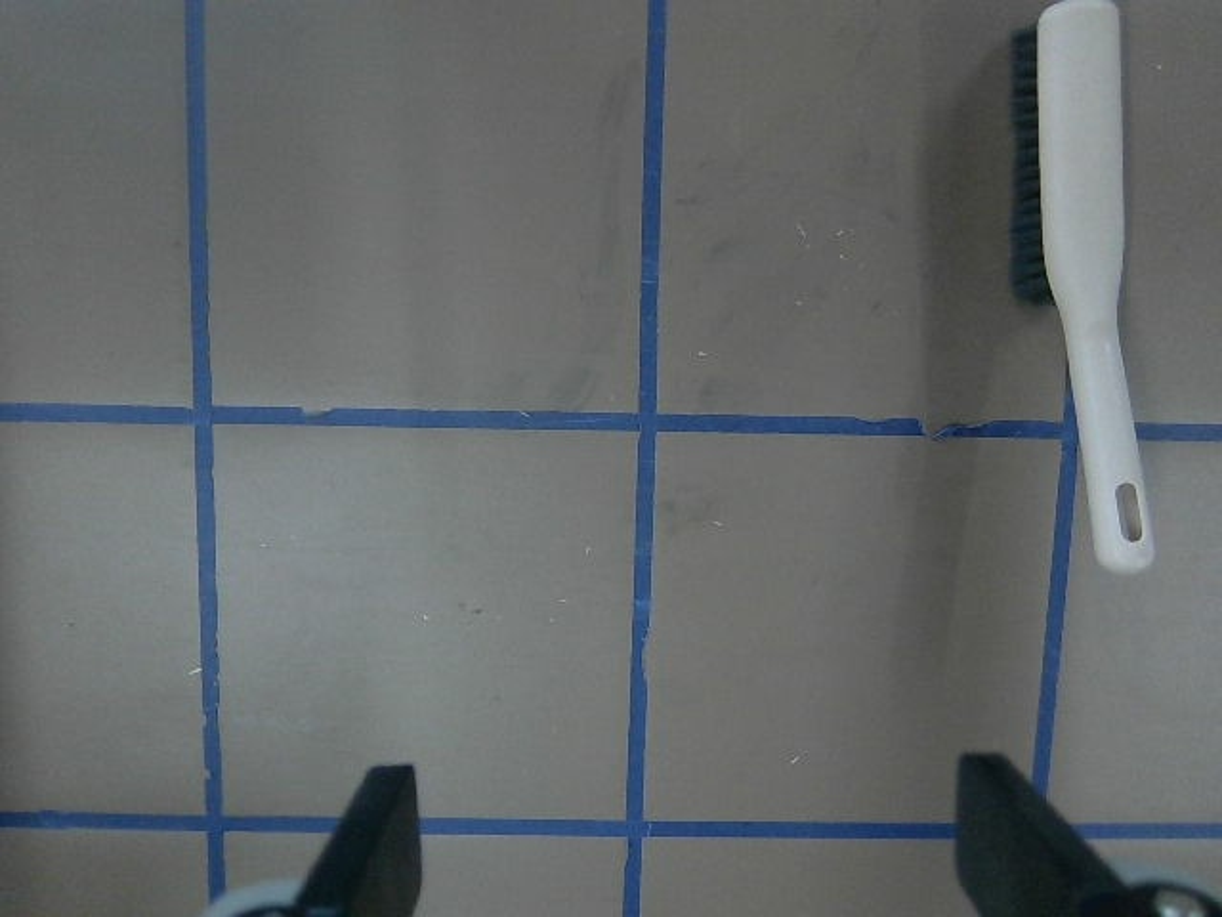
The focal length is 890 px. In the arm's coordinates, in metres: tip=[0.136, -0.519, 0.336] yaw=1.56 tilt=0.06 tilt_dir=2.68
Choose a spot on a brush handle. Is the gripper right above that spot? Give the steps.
Brush handle: pixel (1117, 505)
Spot straight below the gripper: (627, 533)
Gap right in the picture ≈ 0.227 m
Gap up in the picture ≈ 0.018 m
Picture right, in the arm's axes = (cos(yaw), sin(yaw)) = (cos(1.56), sin(1.56)) = (0.011, 1.000)
Picture up, in the arm's axes = (-sin(yaw), cos(yaw)) = (-1.000, 0.011)
Move = gap right × picture right + gap up × picture up = 0.227 × (0.011, 1.000) + 0.018 × (-1.000, 0.011) = (-0.016, 0.227) m
New position = tip + move = (0.136, -0.519) + (-0.016, 0.227) = (0.120, -0.292) m
Distance to move = √((-0.016)² + 0.227²) = 0.228 m
Lined up (within 0.02 m)? 0.228 ≥ 0.02, so no
